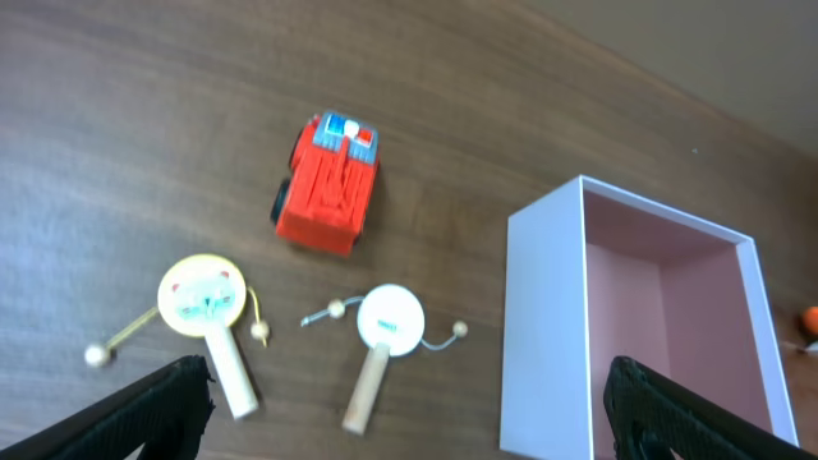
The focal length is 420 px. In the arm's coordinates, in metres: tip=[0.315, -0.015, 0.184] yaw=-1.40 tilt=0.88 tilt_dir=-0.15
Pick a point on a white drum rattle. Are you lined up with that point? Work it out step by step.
White drum rattle: at (387, 318)
Where the gripper would land if it went straight down: (296, 383)
Error right in the picture ≈ 0.058 m
Error up in the picture ≈ 0.044 m
Picture right, in the arm's axes = (cos(yaw), sin(yaw)) = (cos(-1.40), sin(-1.40)) = (0.170, -0.985)
Picture up, in the arm's axes = (-sin(yaw), cos(yaw)) = (0.985, 0.170)
Move = error right × picture right + error up × picture up = 0.058 × (0.170, -0.985) + 0.044 × (0.985, 0.170) = (0.053, -0.050) m
New position = tip + move = (0.315, -0.015) + (0.053, -0.050) = (0.368, -0.065) m
Distance to move = √(0.053² + (-0.050)²) = 0.073 m
Lined up (within 0.02 m)? 0.073 ≥ 0.02, so no
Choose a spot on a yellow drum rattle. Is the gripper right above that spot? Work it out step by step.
Yellow drum rattle: at (203, 300)
Where the gripper would land if it went straight down: (296, 383)
Error right in the picture ≈ -0.062 m
Error up in the picture ≈ 0.047 m
Picture right, in the arm's axes = (cos(yaw), sin(yaw)) = (cos(-1.40), sin(-1.40)) = (0.170, -0.985)
Picture up, in the arm's axes = (-sin(yaw), cos(yaw)) = (0.985, 0.170)
Move = error right × picture right + error up × picture up = -0.062 × (0.170, -0.985) + 0.047 × (0.985, 0.170) = (0.036, 0.069) m
New position = tip + move = (0.315, -0.015) + (0.036, 0.069) = (0.351, 0.054) m
Distance to move = √(0.036² + 0.069²) = 0.078 m
Lined up (within 0.02 m)? 0.078 ≥ 0.02, so no
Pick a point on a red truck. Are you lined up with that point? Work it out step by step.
Red truck: at (330, 183)
Where the gripper would land if it went straight down: (296, 383)
Error right in the picture ≈ 0.000 m
Error up in the picture ≈ 0.111 m
Picture right, in the arm's axes = (cos(yaw), sin(yaw)) = (cos(-1.40), sin(-1.40)) = (0.170, -0.985)
Picture up, in the arm's axes = (-sin(yaw), cos(yaw)) = (0.985, 0.170)
Move = error right × picture right + error up × picture up = 0.000 × (0.170, -0.985) + 0.111 × (0.985, 0.170) = (0.109, 0.019) m
New position = tip + move = (0.315, -0.015) + (0.109, 0.019) = (0.424, 0.004) m
Distance to move = √(0.109² + 0.019²) = 0.111 m
Lined up (within 0.02 m)? 0.111 ≥ 0.02, so no
